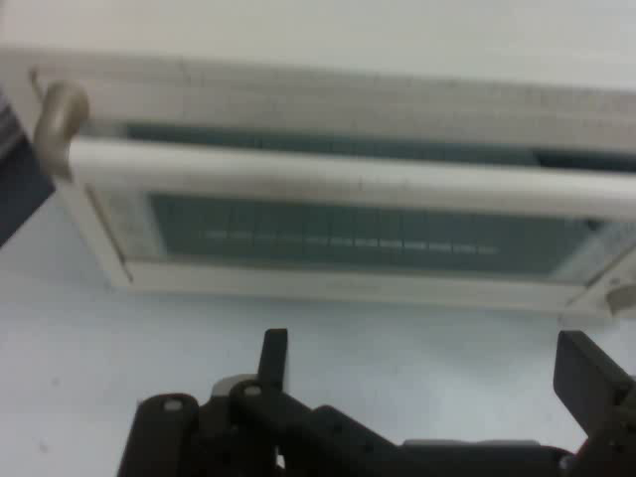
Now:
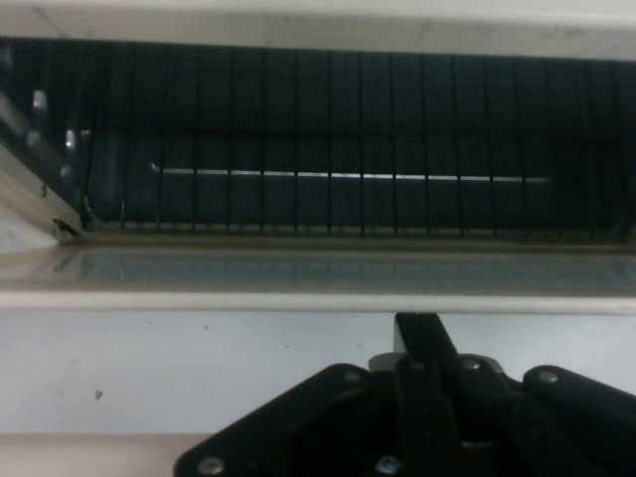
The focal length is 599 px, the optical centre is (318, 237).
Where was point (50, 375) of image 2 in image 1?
[104, 383]
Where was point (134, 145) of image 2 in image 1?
[185, 210]
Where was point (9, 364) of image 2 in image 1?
[73, 373]
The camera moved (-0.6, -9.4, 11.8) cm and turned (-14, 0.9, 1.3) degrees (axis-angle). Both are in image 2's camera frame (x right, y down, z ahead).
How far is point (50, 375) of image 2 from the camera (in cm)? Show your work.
In image 1: (104, 383)
Lens distortion: small
With the camera's turn undone = (104, 383) rotated by (14, -0.9, -1.3) degrees = (101, 239)
Disparity in y = 239 − 375 = -136 px
Pixels from centre = 239 − 237 = 2 px
Depth = (focal length × move down − pixels from centre × move ahead) ÷ disparity = (599 × (-9.4) − 2 × 11.8) ÷ (-136) = (-5630.6 − 23.6) ÷ (-136) = -5654.2 ÷ (-136) = 41.6 cm
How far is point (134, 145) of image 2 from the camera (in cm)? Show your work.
In image 1: (185, 210)
Lens distortion: small
With the camera's turn undone = (185, 210) rotated by (14, -0.9, -1.3) degrees = (167, 62)
Disparity in y = 62 − 145 = -83 px
Pixels from centre = 62 − 237 = -175 px
Depth = (focal length × move down − pixels from centre × move ahead) ÷ disparity = (599 × (-9.4) − (-175) × 11.8) ÷ (-83) = (-5630.6 − (-2065)) ÷ (-83) = -3565.6 ÷ (-83) = 43.0 cm
